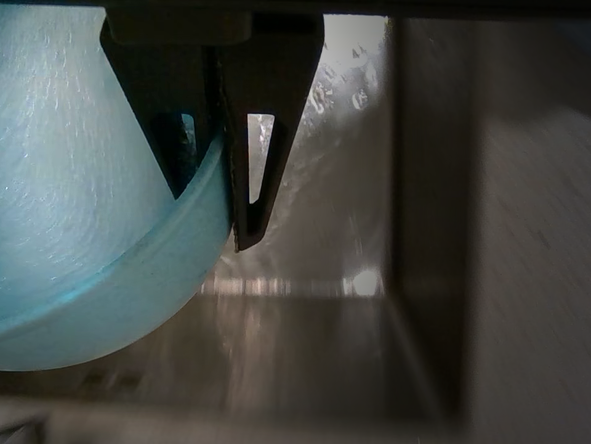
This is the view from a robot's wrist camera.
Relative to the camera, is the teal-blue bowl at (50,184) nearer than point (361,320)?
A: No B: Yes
B

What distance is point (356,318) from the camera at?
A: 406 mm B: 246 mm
A

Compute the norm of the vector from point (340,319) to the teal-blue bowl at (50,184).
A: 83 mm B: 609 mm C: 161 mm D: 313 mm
D

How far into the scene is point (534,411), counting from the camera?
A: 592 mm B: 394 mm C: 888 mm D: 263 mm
D

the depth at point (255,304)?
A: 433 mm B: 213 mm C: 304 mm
A

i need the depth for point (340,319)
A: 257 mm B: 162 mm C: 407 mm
C

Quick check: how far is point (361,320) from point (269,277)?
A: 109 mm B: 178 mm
A

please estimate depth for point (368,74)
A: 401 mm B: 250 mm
A

